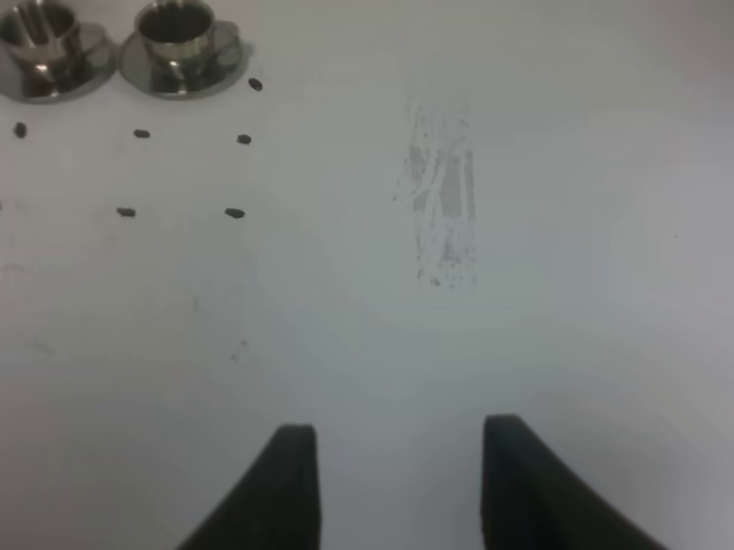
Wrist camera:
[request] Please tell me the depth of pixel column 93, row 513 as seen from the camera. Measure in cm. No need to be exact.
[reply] 10 centimeters
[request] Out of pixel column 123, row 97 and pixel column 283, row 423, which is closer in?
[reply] pixel column 283, row 423
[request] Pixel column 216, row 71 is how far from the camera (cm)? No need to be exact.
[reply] 53 centimeters
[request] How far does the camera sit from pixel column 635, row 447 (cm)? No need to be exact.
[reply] 37 centimeters
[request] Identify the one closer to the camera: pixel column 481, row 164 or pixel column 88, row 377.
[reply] pixel column 88, row 377
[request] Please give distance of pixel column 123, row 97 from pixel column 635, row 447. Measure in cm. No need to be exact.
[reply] 42 centimeters
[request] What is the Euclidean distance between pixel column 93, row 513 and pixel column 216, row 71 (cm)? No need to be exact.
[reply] 48 centimeters
